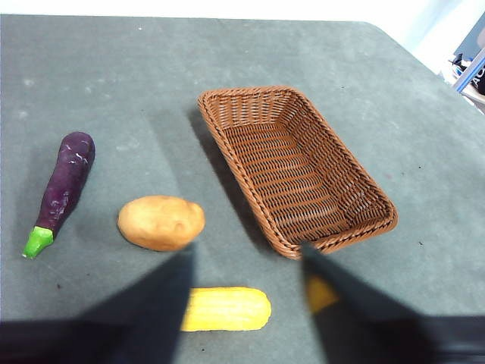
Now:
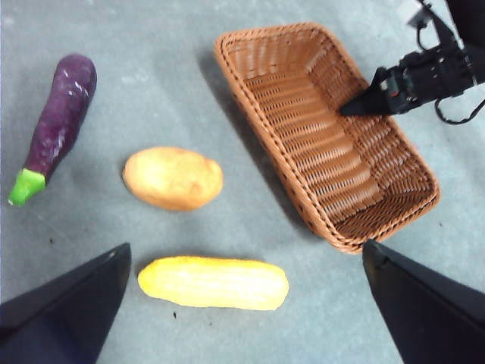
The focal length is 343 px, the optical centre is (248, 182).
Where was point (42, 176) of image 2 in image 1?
[50, 231]
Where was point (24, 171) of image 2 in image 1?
[35, 228]
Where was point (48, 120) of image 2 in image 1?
[55, 185]
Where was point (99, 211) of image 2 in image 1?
[99, 258]
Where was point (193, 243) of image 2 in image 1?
hidden
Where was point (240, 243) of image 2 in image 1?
[227, 275]
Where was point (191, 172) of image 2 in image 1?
[174, 213]
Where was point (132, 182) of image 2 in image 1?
[125, 228]
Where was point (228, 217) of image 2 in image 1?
[214, 253]
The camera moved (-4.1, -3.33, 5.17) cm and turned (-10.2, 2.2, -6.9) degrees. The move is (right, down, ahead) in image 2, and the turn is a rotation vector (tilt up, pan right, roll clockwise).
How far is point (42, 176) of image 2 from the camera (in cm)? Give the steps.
Match in image 1: (50, 231)
Lens distortion: small
Corrected for the turn = (50, 231) rotated by (10.2, -2.2, 6.9) degrees = (32, 145)
Shift in y = 145 − 176 = -31 px
Pixels from centre = 145 − 182 = -37 px
Depth = (focal length × move down − pixels from centre × move ahead) / shift = (343 × (-3.33) − (-37) × 5.17) / (-31) = (-1142.19 − (-191.29)) / (-31) = -950.9 / (-31) = 30.7 cm
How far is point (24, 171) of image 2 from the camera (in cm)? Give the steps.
Match in image 1: (35, 228)
Lens distortion: small
Corrected for the turn = (35, 228) rotated by (10.2, -2.2, 6.9) degrees = (16, 140)
Shift in y = 140 − 171 = -31 px
Pixels from centre = 140 − 182 = -42 px
Depth = (focal length × move down − pixels from centre × move ahead) / shift = (343 × (-3.33) − (-42) × 5.17) / (-31) = (-1142.19 − (-217.14)) / (-31) = -925.05 / (-31) = 29.8 cm
